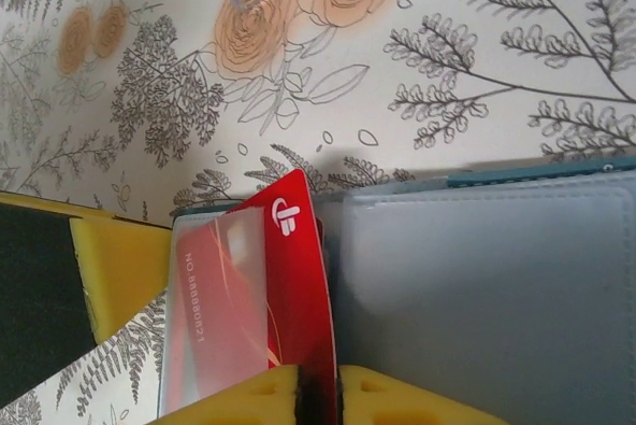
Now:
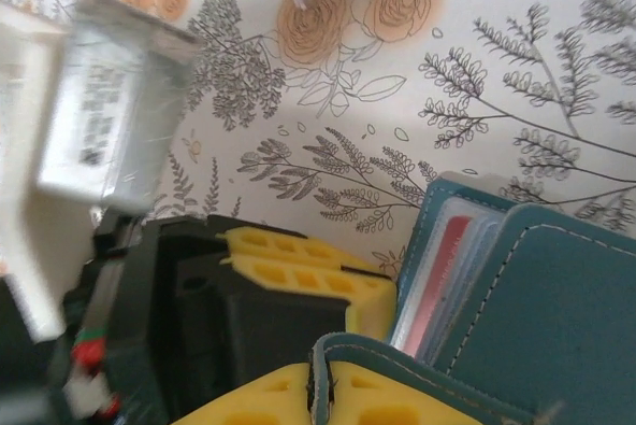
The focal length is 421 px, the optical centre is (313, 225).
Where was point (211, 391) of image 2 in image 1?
moved
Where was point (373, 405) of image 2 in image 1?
on the gripper
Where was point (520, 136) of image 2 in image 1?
[537, 112]
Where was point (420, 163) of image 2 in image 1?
[396, 172]
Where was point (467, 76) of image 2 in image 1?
[450, 47]
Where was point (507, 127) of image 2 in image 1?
[516, 103]
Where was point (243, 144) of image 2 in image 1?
[176, 181]
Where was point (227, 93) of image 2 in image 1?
[160, 123]
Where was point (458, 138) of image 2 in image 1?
[446, 130]
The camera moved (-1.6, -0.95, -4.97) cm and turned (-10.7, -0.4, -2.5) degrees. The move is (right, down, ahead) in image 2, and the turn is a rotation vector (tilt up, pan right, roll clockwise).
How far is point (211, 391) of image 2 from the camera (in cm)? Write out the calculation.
Match in image 1: it moved, so can't triangulate
Depth by eye ≈ 11.9 cm
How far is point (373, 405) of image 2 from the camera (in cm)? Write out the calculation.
Match in image 1: it moves with the camera, so can't triangulate
Depth by eye ≈ 7.1 cm
